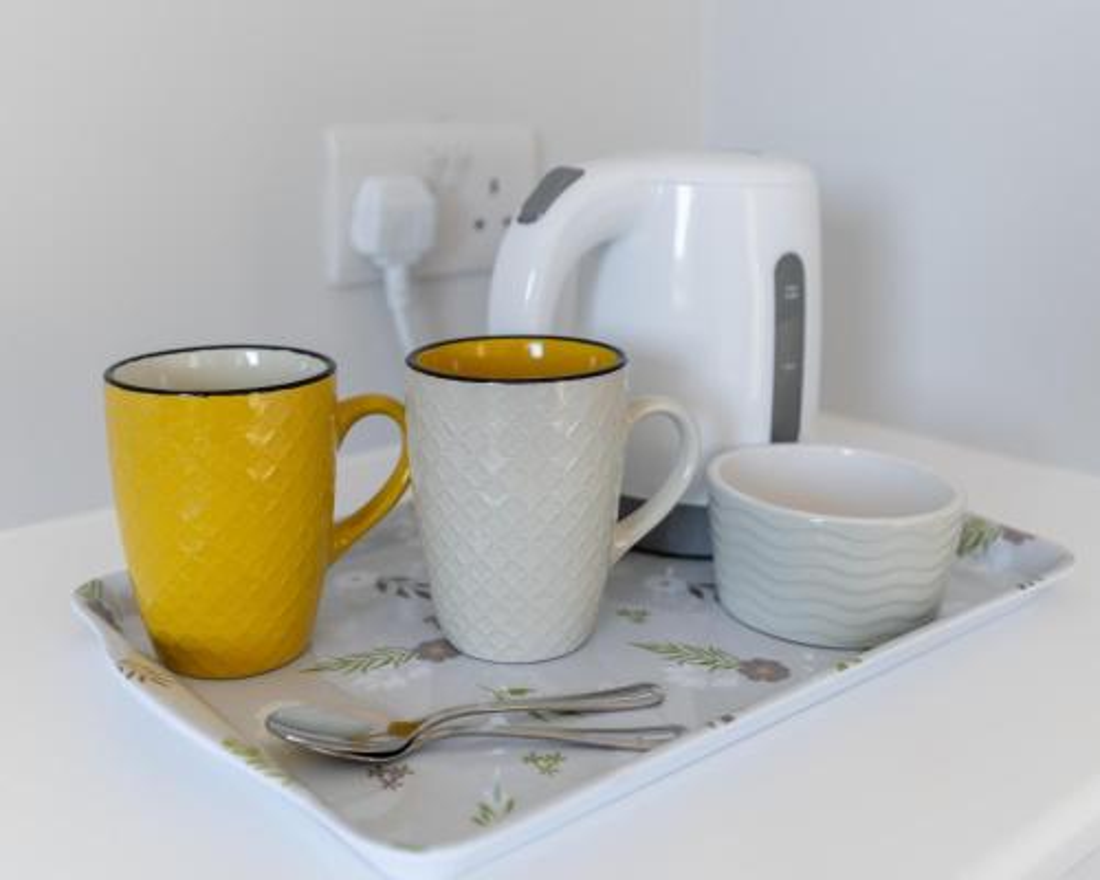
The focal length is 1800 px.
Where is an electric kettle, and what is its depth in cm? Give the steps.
Position in the image: (678, 298)
Edges: (595, 161), (766, 438)
Size in the image = sqrt((766 - 595)^2 + (438 - 161)^2) = 326 px
Physical size ≈ 14.0 cm
Distance = focal length * physical size / size in the image = 1800 * 14.0 / 326 = 77.3 cm
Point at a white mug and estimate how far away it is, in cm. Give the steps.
Position in the image: (526, 485)
Edges: (518, 661), (535, 337)
Size in the image = sqrt((535 - 518)^2 + (661 - 337)^2) = 324 px
Physical size ≈ 11.9 cm
Distance = focal length * physical size / size in the image = 1800 * 11.9 / 324 = 66.1 cm
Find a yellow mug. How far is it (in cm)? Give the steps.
Position in the image: (236, 496)
Edges: (227, 676), (240, 346)
Size in the image = sqrt((240 - 227)^2 + (676 - 346)^2) = 330 px
Physical size ≈ 11.9 cm
Distance = focal length * physical size / size in the image = 1800 * 11.9 / 330 = 64.9 cm
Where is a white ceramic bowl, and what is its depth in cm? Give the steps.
Position in the image: (830, 542)
Edges: (711, 524), (953, 557)
Size in the image = sqrt((953 - 711)^2 + (557 - 524)^2) = 244 px
Physical size ≈ 9.3 cm
Distance = focal length * physical size / size in the image = 1800 * 9.3 / 244 = 68.6 cm
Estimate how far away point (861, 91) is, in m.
1.013
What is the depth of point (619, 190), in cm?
75.8
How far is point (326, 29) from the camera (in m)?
0.887
